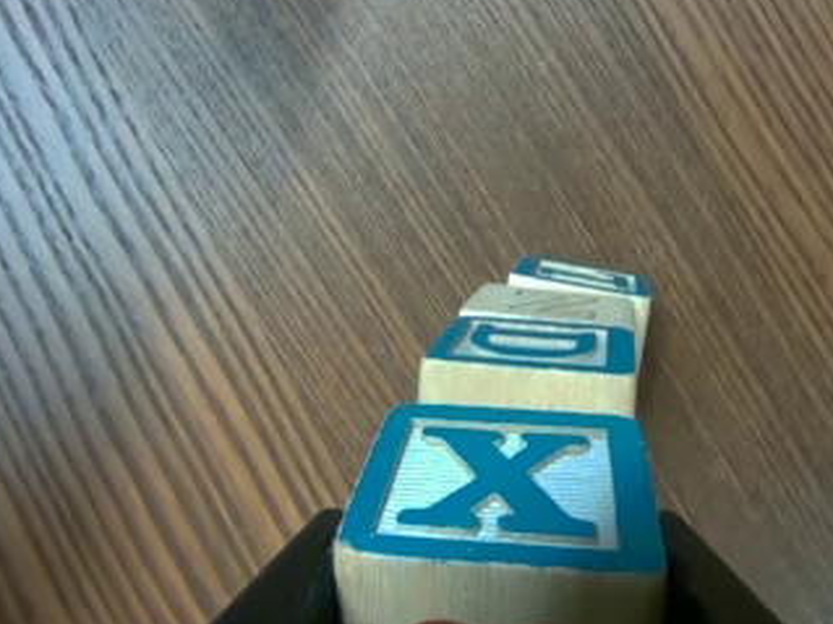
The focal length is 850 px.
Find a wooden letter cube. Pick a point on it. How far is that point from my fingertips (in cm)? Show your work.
Where the fingertips would meet: pixel (499, 551), depth: about 9.5 cm
Wooden letter cube: pixel (500, 554), depth: about 7.8 cm
Forward = object depth - fingertip depth = 7.8 - 9.5 = -1.7 cm
Right of the fingertips: about 0.0 cm
Down from the fingertips: about -0.6 cm
Straight-line distance = sqrt(forward^2 + right^2 + down^2) = sqrt((-1.7)^2 + 0.0^2 + (-0.6)^2) = 1.8 cm
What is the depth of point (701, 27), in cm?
19.3
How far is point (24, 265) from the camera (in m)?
0.225
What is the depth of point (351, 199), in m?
0.209
